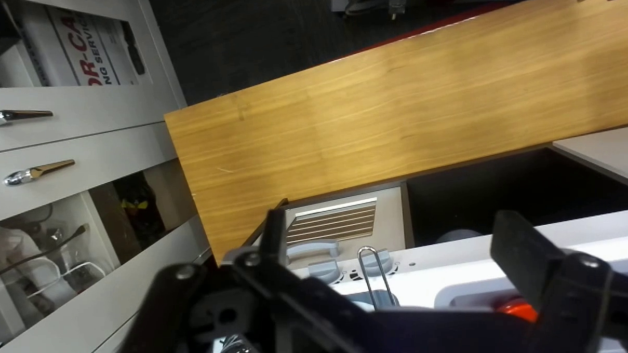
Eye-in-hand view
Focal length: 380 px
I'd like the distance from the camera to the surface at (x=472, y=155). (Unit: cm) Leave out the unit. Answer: 86.4
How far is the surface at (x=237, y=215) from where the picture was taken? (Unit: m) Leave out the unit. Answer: 1.047
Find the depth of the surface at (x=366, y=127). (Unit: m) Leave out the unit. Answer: 0.905
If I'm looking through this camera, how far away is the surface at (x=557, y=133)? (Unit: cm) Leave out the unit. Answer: 81.3
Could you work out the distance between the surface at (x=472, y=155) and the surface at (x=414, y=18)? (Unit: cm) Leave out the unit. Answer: 51.3
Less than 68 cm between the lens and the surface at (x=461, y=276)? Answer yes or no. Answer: Yes
